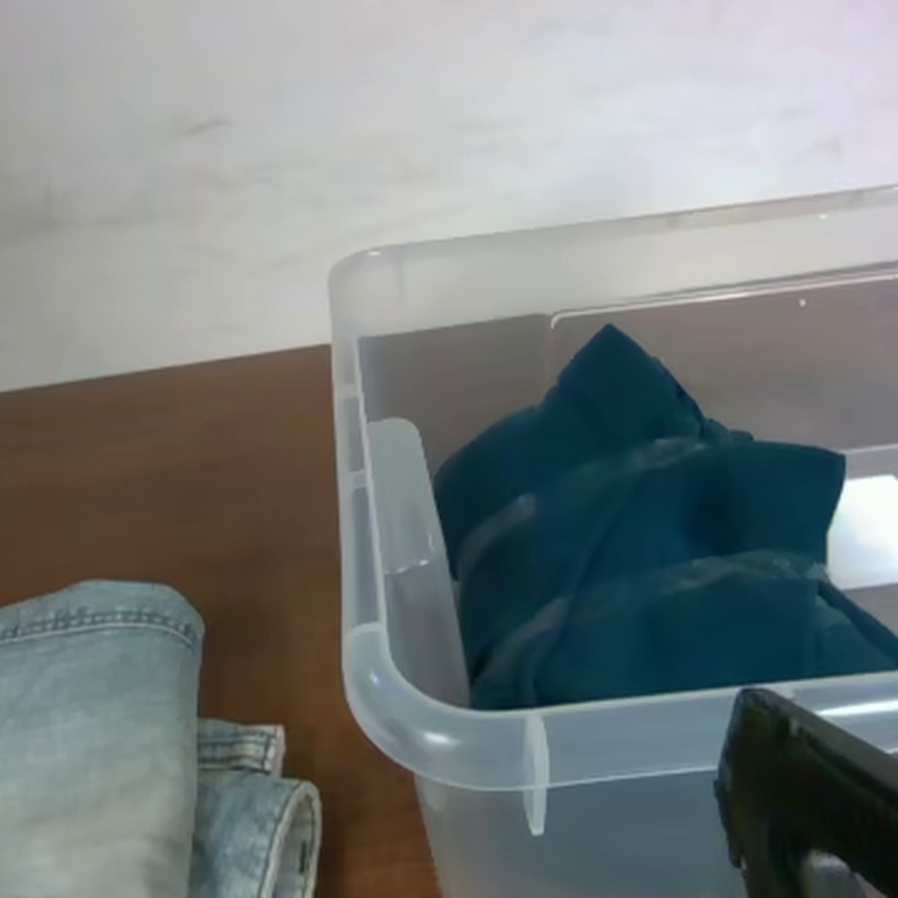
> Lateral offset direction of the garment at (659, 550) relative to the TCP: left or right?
right
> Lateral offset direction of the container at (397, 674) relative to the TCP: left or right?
right
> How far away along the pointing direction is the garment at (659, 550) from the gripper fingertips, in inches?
6 in forward.
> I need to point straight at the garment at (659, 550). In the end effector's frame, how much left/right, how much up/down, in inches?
Shift 4 in right and 3 in down.
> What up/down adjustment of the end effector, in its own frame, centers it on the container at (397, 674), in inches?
The gripper should go 1 in down.
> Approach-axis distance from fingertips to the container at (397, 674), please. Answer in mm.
About 42 mm along the axis.
